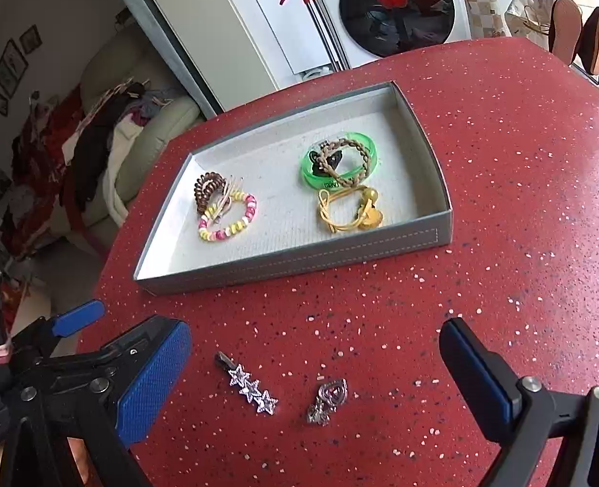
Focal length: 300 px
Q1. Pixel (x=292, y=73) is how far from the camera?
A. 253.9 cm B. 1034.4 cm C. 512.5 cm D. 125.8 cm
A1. D.

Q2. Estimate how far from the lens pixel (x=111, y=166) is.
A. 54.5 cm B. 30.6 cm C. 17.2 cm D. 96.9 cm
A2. D.

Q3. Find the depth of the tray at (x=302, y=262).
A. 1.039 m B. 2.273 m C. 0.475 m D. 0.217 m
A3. D.

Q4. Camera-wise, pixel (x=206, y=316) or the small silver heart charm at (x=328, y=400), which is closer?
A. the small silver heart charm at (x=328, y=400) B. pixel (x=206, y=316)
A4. A.

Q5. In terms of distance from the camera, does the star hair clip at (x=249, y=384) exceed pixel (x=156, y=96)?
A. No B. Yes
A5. A.

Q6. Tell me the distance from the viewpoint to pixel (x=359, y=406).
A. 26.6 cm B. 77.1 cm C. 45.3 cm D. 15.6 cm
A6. D.

